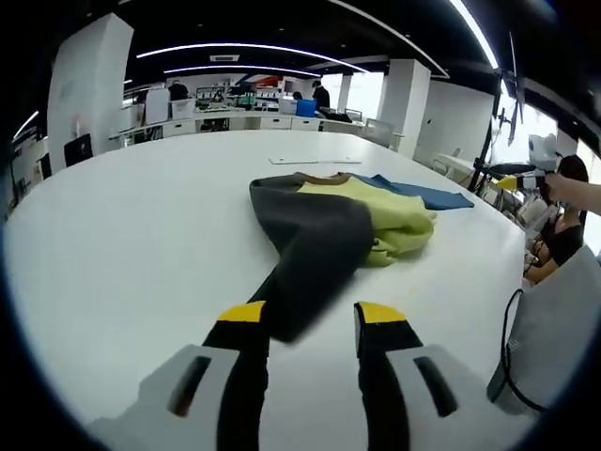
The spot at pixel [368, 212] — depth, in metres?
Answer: about 0.214 m
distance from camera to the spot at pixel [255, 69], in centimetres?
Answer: about 513.2 cm
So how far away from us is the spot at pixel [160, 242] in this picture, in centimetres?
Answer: about 19.5 cm
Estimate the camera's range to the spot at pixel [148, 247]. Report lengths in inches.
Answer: about 7.2 in
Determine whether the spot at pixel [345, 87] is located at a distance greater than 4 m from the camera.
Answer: yes
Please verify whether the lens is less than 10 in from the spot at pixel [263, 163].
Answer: no
